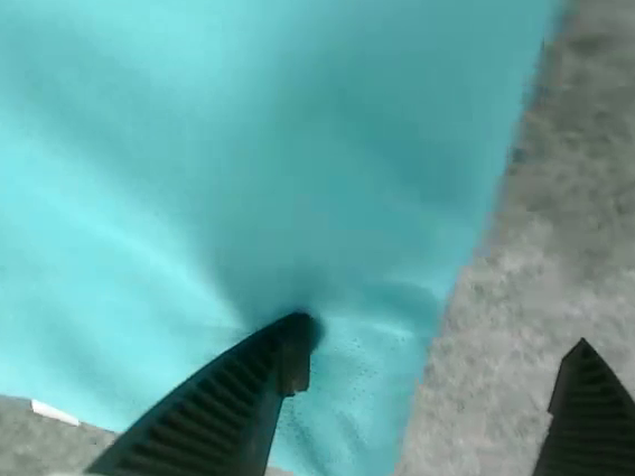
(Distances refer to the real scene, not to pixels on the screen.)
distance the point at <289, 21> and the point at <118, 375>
~107 millimetres

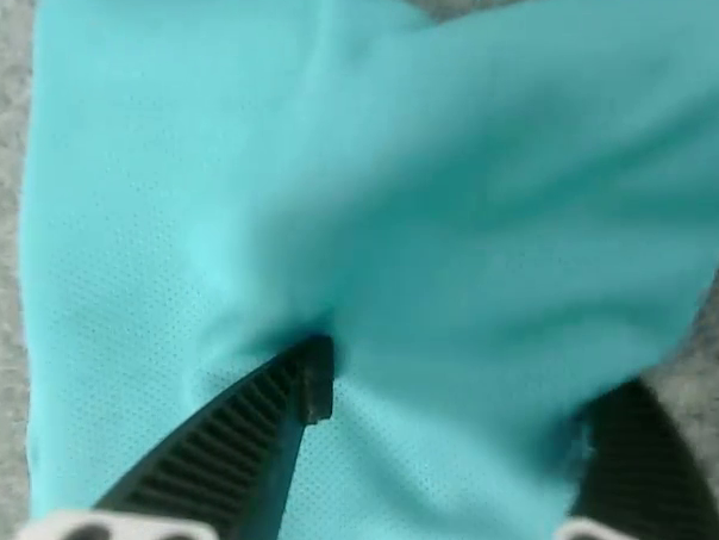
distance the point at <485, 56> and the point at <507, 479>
~87 millimetres

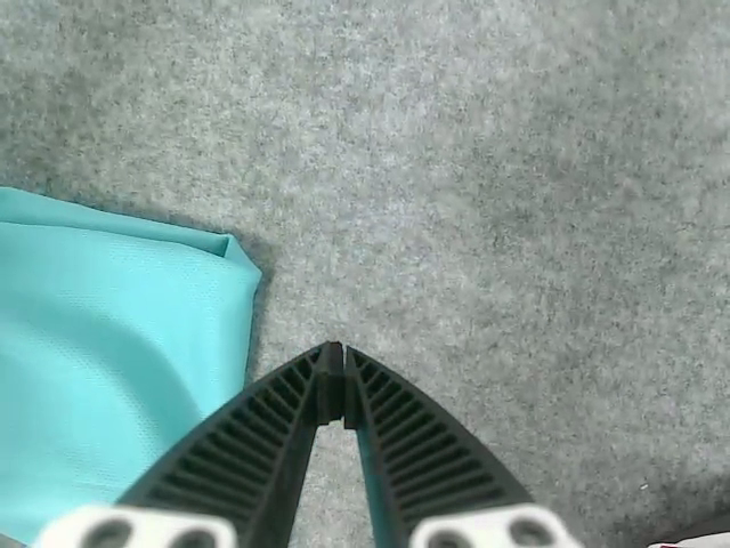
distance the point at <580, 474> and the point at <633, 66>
~186 millimetres

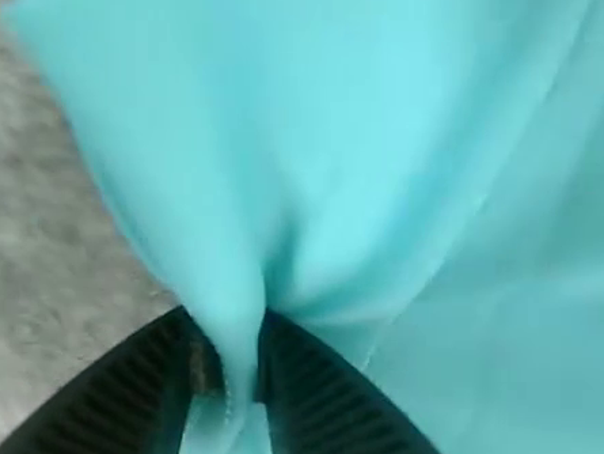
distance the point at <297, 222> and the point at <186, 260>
~21 millimetres

